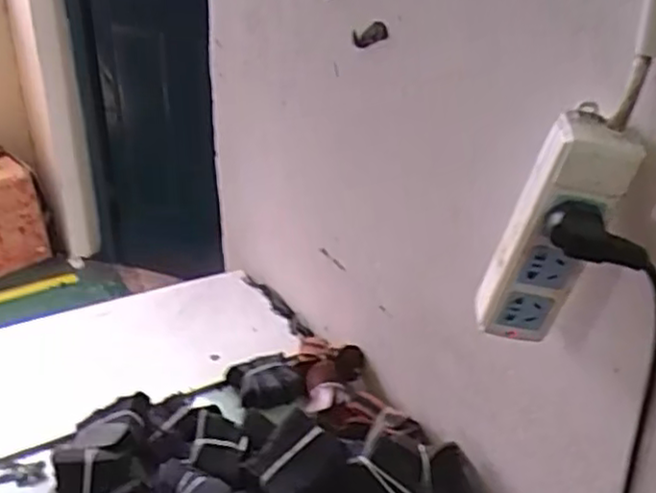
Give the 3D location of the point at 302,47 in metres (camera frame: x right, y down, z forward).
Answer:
(-0.028, -0.213, 0.742)

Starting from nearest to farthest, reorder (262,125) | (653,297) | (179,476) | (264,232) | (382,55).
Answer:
(653,297) < (179,476) < (382,55) < (262,125) < (264,232)

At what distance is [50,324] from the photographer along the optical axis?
0.89 m

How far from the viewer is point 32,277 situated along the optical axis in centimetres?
254.5

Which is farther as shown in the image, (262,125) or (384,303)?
(262,125)

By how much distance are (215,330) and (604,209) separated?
57.9 centimetres

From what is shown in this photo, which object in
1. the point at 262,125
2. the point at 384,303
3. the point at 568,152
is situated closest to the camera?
the point at 568,152

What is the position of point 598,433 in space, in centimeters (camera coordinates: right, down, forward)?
(20.7, 14.3, 53.2)

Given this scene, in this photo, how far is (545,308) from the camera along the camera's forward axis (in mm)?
492

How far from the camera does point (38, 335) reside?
860 millimetres

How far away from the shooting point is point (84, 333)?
87.3cm

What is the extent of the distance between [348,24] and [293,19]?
0.08 m

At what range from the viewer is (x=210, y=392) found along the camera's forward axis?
80.2 cm

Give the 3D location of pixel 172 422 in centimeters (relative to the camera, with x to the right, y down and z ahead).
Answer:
(-15.9, 17.9, 71.9)

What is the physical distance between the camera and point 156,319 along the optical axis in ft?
3.01

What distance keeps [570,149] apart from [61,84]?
250.7 cm

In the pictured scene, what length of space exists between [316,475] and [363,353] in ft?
0.69

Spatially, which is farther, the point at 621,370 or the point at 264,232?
the point at 264,232

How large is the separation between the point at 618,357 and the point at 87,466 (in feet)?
1.53

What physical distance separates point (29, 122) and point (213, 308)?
2.00 m

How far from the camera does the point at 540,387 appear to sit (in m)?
0.58

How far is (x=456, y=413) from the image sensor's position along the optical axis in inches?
26.84

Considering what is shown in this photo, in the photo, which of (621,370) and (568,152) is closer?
(568,152)
